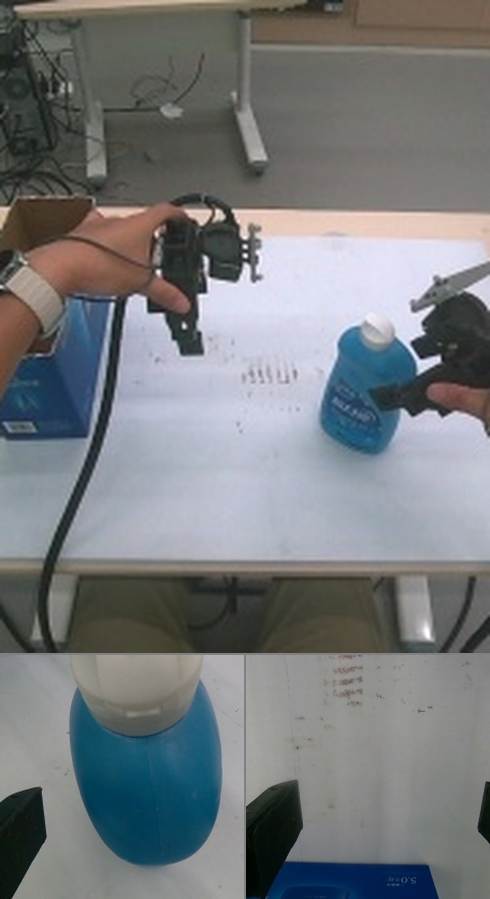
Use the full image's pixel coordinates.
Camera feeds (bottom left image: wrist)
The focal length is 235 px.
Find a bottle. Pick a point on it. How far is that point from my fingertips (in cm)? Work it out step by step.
Where the fingertips would meet: pixel (143, 797), depth ≈ 11.2 cm
Bottle: pixel (147, 788), depth ≈ 6.7 cm
Ahead = object depth − fingertip depth = 6.7 − 11.2 = -4.5 cm
Right of the fingertips ≈ -0.2 cm
Down from the fingertips ≈ -0.5 cm
Distance = √(ahead² + right² + down²) = √((-4.5)² + (-0.2)² + (-0.5)²) = 4.5 cm
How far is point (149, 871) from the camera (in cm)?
21.5
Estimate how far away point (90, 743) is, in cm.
7.1
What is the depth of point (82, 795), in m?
0.081
